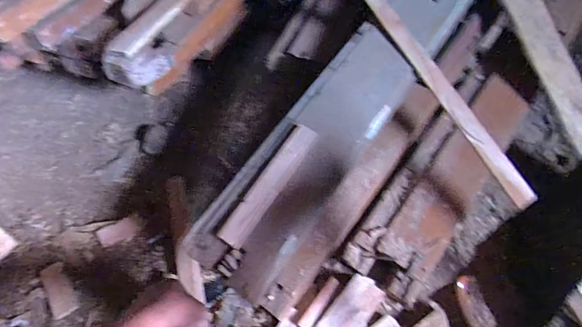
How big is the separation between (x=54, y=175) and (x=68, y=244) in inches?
6.44

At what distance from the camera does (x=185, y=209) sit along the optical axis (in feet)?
2.331

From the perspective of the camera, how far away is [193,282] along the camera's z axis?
24.52 inches

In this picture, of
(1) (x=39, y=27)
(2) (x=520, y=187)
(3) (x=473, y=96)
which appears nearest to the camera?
(2) (x=520, y=187)

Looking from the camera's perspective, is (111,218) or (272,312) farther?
(111,218)

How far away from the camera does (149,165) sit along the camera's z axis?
0.759 metres

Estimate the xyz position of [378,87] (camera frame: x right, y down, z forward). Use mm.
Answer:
(150, -130, 630)

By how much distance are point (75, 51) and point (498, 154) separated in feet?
2.591

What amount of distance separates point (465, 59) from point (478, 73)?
38 mm

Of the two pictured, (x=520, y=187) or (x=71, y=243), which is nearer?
(x=520, y=187)

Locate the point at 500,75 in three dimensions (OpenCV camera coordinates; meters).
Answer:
(0.412, -0.174, 0.728)

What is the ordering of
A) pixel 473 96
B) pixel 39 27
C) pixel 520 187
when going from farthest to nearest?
pixel 473 96 → pixel 39 27 → pixel 520 187

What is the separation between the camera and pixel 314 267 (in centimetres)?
60.6

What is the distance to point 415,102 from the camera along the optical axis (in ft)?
2.329

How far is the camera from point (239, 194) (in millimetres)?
550

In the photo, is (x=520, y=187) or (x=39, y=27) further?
(x=39, y=27)

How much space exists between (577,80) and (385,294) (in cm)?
53.6

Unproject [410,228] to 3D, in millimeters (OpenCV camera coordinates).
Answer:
(205, 111, 636)

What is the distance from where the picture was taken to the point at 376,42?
2.173 ft

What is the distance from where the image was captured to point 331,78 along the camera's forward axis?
63.0 centimetres

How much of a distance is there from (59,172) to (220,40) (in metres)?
0.458

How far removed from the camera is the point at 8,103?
0.858 meters

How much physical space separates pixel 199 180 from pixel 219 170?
4.7 cm
